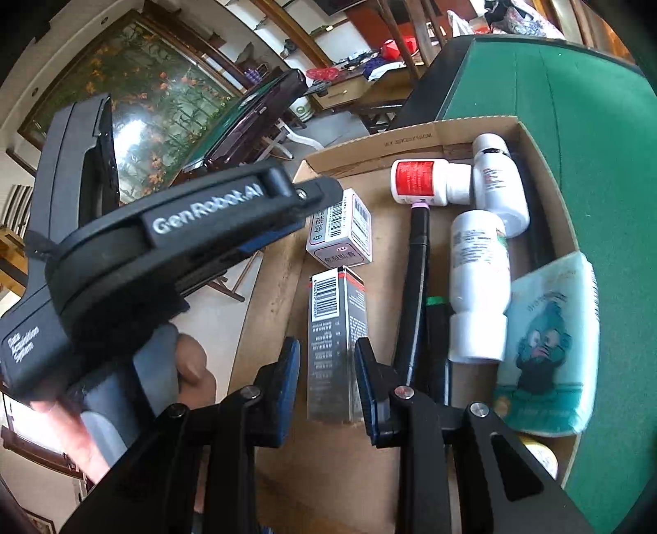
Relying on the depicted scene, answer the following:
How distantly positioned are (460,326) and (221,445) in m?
0.108

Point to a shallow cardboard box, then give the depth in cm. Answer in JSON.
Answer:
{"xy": [451, 127], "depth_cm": 15.0}

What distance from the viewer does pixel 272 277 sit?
20.3cm

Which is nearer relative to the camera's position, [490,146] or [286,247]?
[490,146]

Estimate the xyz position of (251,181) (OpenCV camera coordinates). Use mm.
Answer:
(-20, -26, 62)

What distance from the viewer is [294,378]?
99 millimetres

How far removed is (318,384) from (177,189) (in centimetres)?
11.7

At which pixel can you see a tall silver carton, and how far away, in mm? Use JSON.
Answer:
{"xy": [332, 341], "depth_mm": 136}

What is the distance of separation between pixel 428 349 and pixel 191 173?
6.135 ft

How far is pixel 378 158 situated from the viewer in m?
0.201

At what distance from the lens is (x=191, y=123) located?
2152mm

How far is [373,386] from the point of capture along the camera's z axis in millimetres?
82

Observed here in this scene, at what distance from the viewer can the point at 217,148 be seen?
1.142 meters

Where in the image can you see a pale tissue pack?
(550, 349)

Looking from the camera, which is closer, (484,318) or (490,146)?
(484,318)

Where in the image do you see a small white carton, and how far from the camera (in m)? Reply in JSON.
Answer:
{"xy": [340, 229], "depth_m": 0.162}

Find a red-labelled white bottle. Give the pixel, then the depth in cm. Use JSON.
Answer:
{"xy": [427, 182], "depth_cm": 14.6}

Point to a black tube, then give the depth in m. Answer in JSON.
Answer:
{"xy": [415, 287], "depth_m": 0.141}

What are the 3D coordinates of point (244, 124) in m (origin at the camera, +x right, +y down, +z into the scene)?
(-0.451, -0.859, 1.176)

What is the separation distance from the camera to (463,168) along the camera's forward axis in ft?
0.455

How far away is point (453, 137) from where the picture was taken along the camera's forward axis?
0.156m

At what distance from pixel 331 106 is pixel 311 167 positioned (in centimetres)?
247.3

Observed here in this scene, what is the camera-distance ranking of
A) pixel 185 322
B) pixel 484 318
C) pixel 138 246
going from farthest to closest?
pixel 185 322 → pixel 484 318 → pixel 138 246
